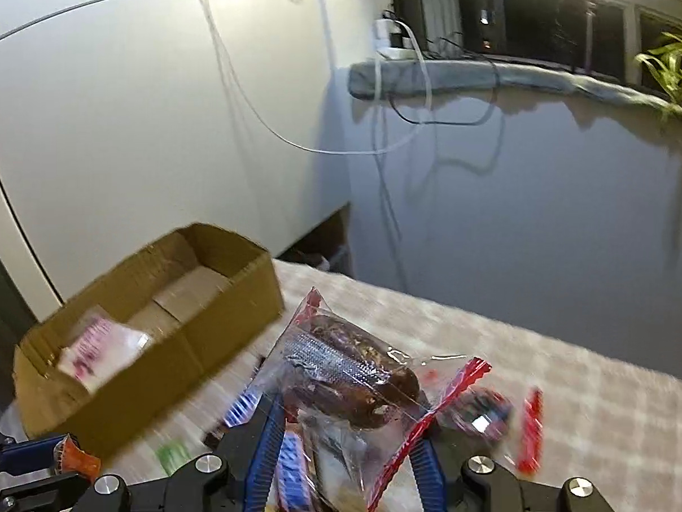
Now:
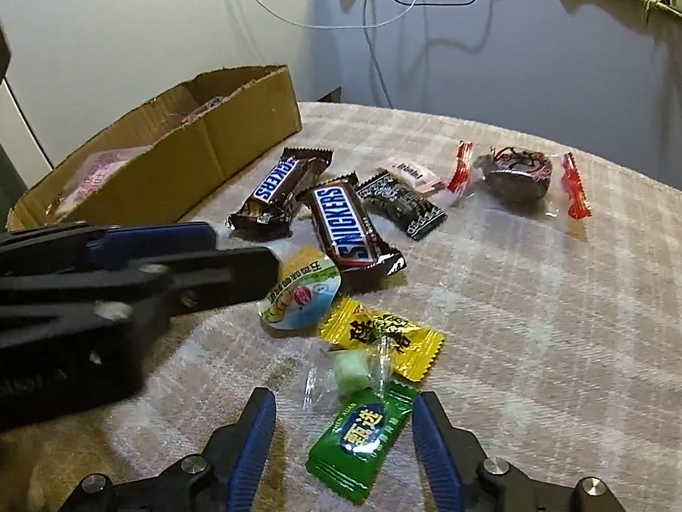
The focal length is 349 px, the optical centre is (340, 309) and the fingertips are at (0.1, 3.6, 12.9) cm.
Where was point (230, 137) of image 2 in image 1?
[210, 334]
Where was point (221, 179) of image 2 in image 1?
[202, 373]
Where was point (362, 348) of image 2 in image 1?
out of view
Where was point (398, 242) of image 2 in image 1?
[344, 493]
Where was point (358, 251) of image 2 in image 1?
[303, 508]
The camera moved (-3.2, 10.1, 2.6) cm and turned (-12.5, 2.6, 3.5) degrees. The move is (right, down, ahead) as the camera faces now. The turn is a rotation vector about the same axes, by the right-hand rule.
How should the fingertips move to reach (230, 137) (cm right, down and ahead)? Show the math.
In image 1: (210, 334)
Lens distortion: too large to triangulate
Depth by eye: about 22.9 cm
Right of the camera: about -8.2 cm
Down from the camera: about -12.9 cm
From the fingertips = (right, down, depth) - fingertips = (-8.2, -12.9, 22.9) - (0.1, 3.6, 12.9) = (-8.3, -16.5, 10.0) cm
Would the fingertips close on that exact spot? no
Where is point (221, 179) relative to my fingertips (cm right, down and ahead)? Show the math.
In image 1: (202, 373)
Lens distortion: too large to triangulate
Depth by eye: about 24.4 cm
Right of the camera: about -9.1 cm
Down from the camera: about -10.0 cm
From the fingertips = (right, down, depth) - fingertips = (-9.1, -10.0, 24.4) - (0.1, 3.6, 12.9) = (-9.2, -13.6, 11.5) cm
Would the fingertips close on that exact spot? no
